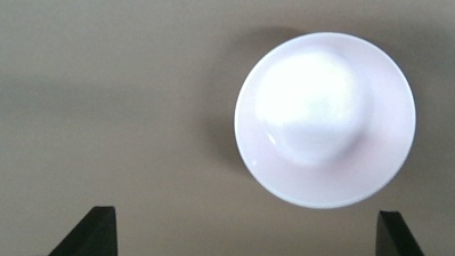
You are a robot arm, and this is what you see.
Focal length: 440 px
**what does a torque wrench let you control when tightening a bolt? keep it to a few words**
how much torque is applied

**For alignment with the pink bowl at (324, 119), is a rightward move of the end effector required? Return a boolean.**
True

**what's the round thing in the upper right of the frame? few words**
a shiny whitish bowl or dish

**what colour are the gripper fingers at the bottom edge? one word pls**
Black

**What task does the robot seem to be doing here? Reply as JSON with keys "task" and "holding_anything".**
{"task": "approaching a dish, possibly to pick it up", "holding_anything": false}

